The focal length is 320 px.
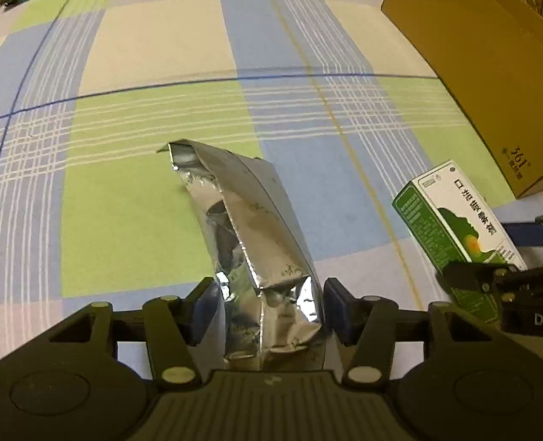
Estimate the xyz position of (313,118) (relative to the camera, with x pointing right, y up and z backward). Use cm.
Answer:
(3.4, 8.3, -25.1)

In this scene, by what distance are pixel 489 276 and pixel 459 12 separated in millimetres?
293

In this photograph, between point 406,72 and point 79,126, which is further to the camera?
point 406,72

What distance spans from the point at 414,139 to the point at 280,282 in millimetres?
217

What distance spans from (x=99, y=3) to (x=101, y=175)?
28.6 cm

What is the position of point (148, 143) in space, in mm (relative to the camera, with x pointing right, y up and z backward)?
(-90, 56, -215)

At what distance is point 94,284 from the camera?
165mm

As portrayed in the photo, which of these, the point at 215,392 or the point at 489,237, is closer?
the point at 215,392

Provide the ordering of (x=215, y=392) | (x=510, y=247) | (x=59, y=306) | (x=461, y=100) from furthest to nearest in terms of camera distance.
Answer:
1. (x=461, y=100)
2. (x=510, y=247)
3. (x=59, y=306)
4. (x=215, y=392)

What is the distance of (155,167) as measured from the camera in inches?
8.16

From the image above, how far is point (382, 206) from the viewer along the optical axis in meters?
0.222

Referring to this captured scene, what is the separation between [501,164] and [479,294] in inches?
6.92

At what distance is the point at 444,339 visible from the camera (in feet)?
0.230

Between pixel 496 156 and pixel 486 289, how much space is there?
0.193m

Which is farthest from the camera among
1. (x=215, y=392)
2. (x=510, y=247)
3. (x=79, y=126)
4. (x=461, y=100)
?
(x=461, y=100)

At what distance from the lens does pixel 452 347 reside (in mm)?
65

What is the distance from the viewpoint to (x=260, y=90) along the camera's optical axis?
25.6cm

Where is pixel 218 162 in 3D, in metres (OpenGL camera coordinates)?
(-0.024, 0.026, -0.138)

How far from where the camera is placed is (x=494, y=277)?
0.141 m

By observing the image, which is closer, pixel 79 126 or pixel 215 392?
pixel 215 392

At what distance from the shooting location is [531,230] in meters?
0.172

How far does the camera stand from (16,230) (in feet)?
0.549

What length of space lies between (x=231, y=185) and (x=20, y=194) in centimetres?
17.4
